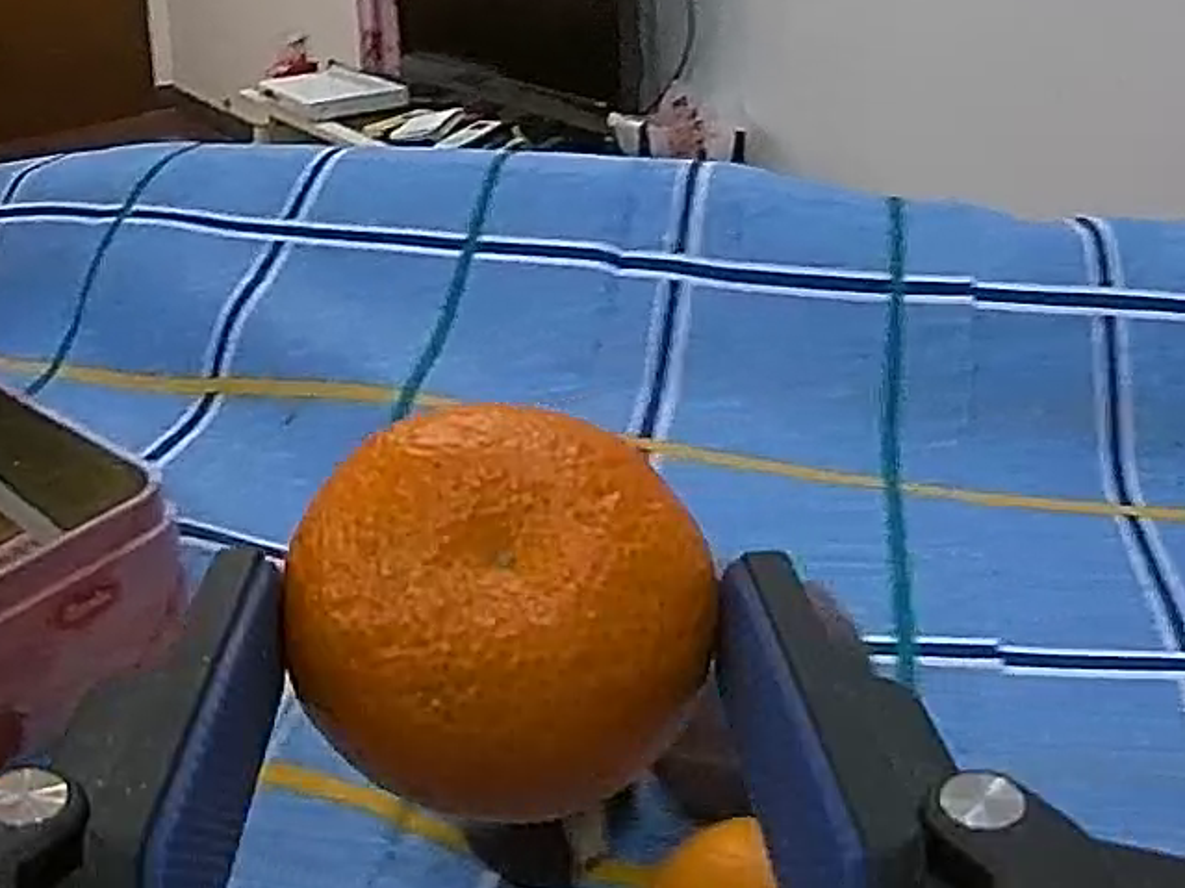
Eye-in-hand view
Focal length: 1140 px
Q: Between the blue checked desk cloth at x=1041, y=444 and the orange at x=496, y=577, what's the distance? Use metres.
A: approx 0.285 m
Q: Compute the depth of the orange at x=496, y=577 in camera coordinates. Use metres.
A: Looks like 0.109 m.
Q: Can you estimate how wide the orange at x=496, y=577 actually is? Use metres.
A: Somewhere near 0.044 m.
